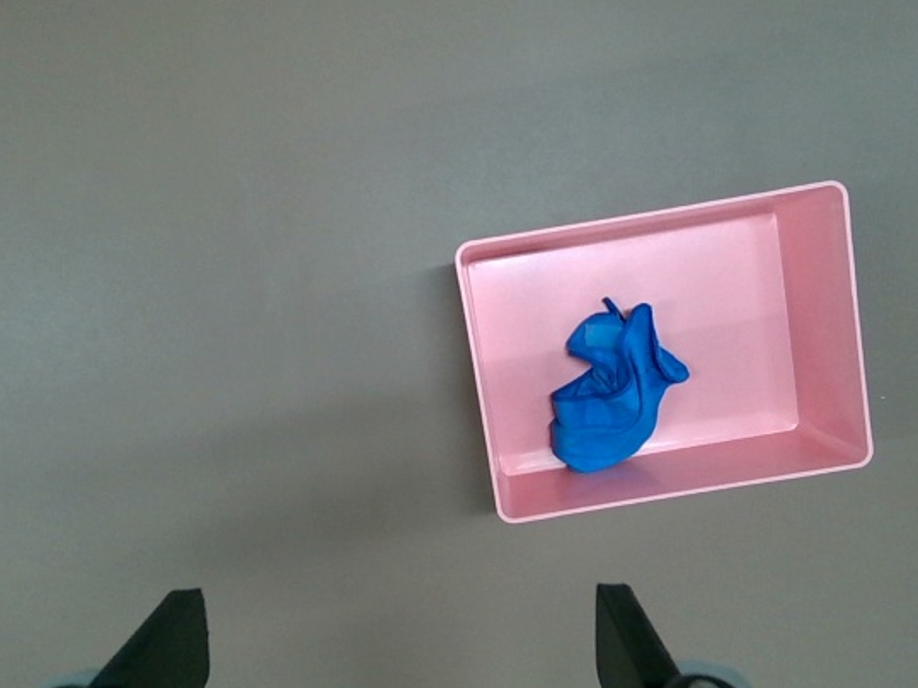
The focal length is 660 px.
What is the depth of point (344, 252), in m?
0.632
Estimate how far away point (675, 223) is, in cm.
61.1
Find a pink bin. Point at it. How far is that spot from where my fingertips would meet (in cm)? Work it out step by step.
Where the fingertips would meet: pixel (401, 598), depth ≈ 16.4 cm
Pink bin: pixel (823, 458), depth ≈ 57.0 cm
Ahead = object depth - fingertip depth = 57.0 - 16.4 = 40.6 cm
Right of the fingertips ≈ 34.0 cm
Down from the fingertips ≈ 2.8 cm
Distance = √(ahead² + right² + down²) = √(40.6² + 34.0² + 2.8²) = 53.0 cm
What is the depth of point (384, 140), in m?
0.618
